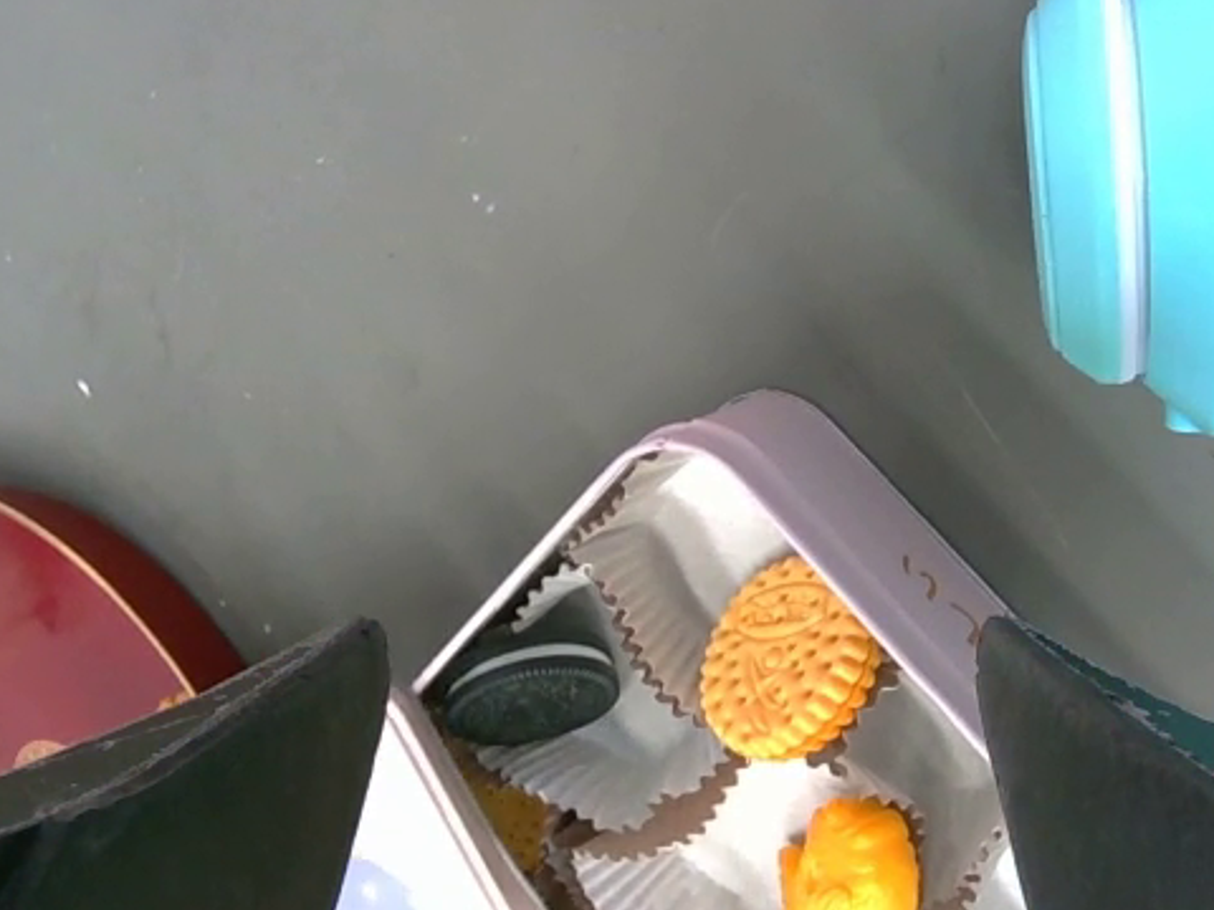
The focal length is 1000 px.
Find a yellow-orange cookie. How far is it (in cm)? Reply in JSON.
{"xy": [792, 661], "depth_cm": 21.9}
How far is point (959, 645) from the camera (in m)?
0.20
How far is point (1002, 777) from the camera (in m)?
0.14
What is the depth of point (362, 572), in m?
0.31
